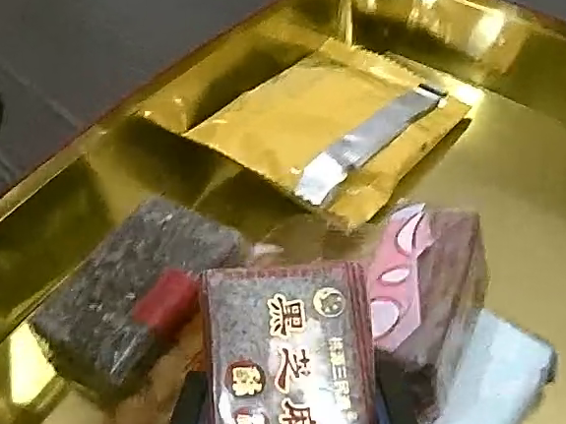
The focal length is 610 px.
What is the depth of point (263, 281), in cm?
11.5
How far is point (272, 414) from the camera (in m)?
0.102
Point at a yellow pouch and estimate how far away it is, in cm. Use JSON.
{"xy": [336, 140], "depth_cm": 20.9}
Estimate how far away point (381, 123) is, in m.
0.220
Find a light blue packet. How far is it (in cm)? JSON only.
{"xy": [503, 381], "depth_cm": 15.0}
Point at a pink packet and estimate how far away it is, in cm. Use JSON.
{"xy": [429, 287], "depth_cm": 13.5}
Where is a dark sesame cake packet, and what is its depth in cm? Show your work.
Position in the image: (291, 391)
Endpoints: (215, 401), (375, 394)
Size in pixels = sqrt((375 - 215)^2 + (401 - 394)^2) = 160 px
True size: about 2.8 cm
Depth = focal length * true size / size in pixels = 610 * 2.8 / 160 = 10.7 cm
